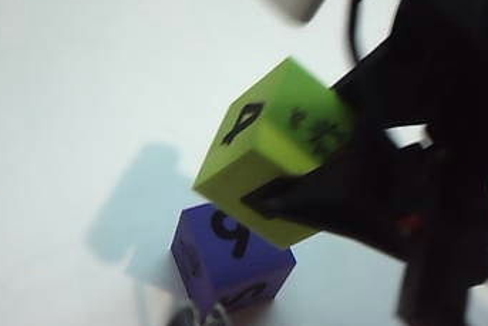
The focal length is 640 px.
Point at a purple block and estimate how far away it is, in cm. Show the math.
Position in the image: (228, 265)
Endpoints: (173, 240), (269, 297)
Span in the image = √((269 - 173)² + (297 - 240)²) = 112 px
True span ≈ 6.5 cm
Distance from the camera = focal length × true span / span in the image = 640 × 6.5 / 112 = 37.1 cm
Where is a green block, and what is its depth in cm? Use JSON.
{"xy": [288, 123], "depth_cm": 26.4}
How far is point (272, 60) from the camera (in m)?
0.522
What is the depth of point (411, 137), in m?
0.471
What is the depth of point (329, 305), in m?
0.402
